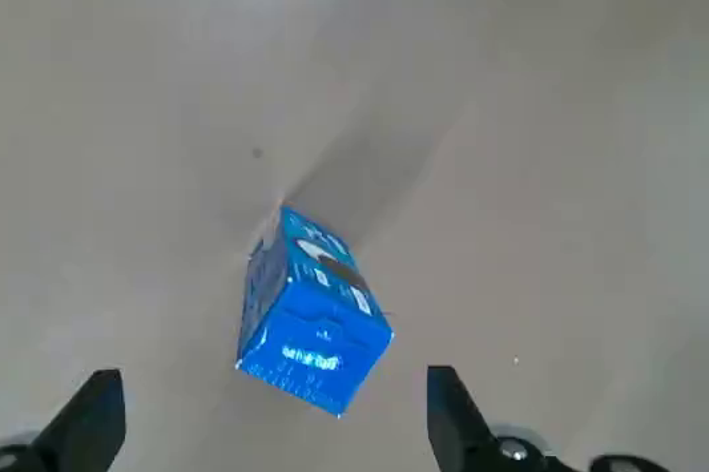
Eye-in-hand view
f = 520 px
Measured only along the gripper's pointing direction, how far away from the fingertips is the box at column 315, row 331? Roughly is fine.
=> 9 cm.
Should the end effector go left or right so it's aligned with the box?
=> Right.
